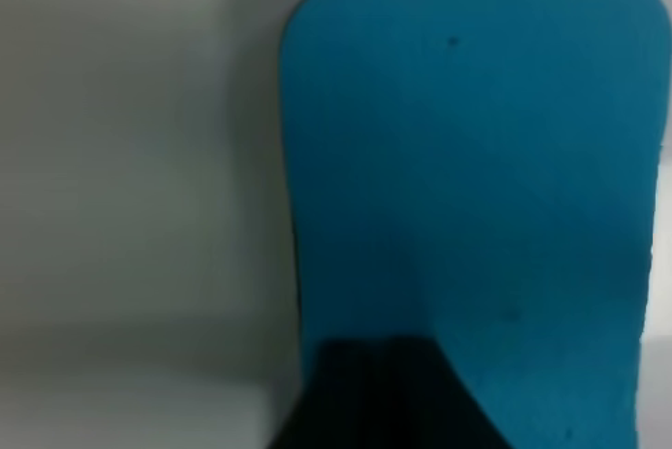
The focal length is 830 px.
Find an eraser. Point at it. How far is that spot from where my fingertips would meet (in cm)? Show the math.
Where the fingertips would meet: pixel (365, 420), depth: about 12.0 cm
Eraser: pixel (482, 155), depth: about 10.9 cm
Ahead = object depth - fingertip depth = 10.9 - 12.0 = -1.1 cm
Right of the fingertips: about 1.5 cm
Down from the fingertips: about -3.7 cm
Straight-line distance = sqrt(ahead^2 + right^2 + down^2) = sqrt((-1.1)^2 + 1.5^2 + (-3.7)^2) = 4.1 cm
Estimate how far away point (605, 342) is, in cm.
11.6
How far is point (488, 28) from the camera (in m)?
0.10
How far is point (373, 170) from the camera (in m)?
0.11
